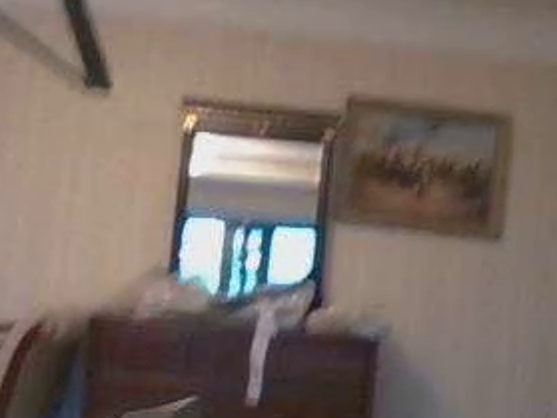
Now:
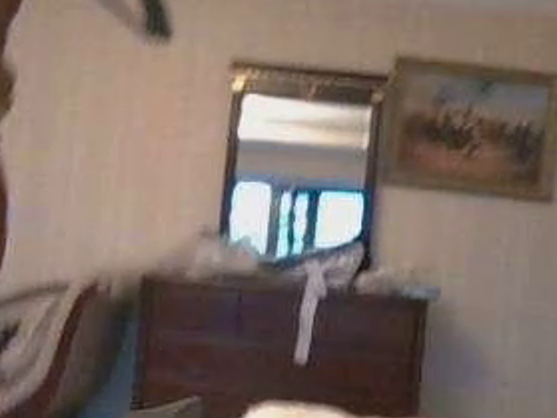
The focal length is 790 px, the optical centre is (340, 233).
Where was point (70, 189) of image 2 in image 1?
[16, 227]
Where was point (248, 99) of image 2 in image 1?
[199, 136]
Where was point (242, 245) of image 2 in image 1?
[193, 283]
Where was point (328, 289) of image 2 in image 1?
[279, 327]
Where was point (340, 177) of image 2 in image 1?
[292, 214]
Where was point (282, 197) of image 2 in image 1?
[234, 233]
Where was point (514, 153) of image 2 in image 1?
[462, 192]
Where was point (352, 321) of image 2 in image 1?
[303, 360]
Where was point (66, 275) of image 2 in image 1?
[12, 313]
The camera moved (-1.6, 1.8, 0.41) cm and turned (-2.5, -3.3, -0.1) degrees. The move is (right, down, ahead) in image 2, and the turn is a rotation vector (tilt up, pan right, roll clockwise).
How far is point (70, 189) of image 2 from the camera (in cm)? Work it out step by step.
Same point in image 1: (16, 227)
Lens distortion: small
Corrected for the turn = (16, 227) rotated by (2.5, 3.3, 0.1) degrees = (68, 192)
Parallax in y = 192 − 189 = 3 px, too small to triangulate
Estimated depth ≈ 369.5 cm
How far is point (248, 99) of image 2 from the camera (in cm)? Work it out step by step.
Same point in image 1: (199, 136)
Lens distortion: small
Corrected for the turn = (199, 136) rotated by (2.5, 3.3, 0.1) degrees = (245, 102)
Parallax in x = 245 − 248 = -3 px, too small to triangulate
Estimated depth ≈ 369.8 cm
